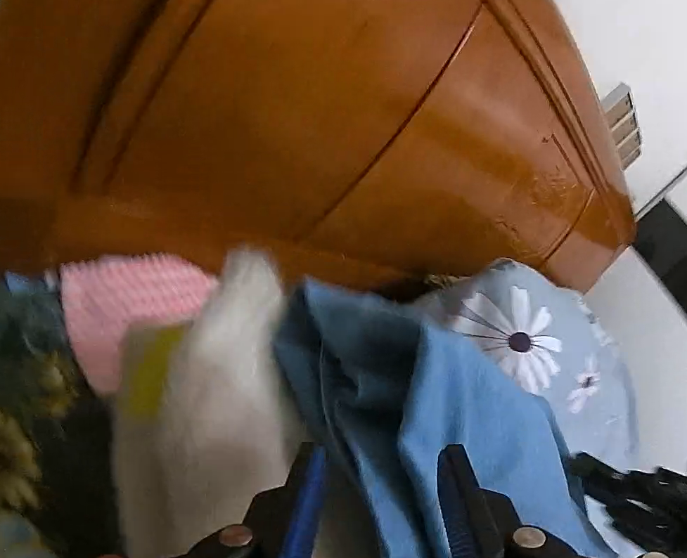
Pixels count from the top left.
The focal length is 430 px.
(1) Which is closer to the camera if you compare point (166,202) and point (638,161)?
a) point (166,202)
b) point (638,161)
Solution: a
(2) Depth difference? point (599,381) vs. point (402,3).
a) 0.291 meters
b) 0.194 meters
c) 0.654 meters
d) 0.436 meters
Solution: c
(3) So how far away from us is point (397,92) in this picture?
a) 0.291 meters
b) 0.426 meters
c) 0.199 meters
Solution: b
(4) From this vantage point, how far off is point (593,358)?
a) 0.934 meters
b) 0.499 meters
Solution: a
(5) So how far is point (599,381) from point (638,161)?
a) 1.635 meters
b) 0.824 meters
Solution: b
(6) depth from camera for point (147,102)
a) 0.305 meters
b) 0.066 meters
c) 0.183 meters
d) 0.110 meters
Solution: a
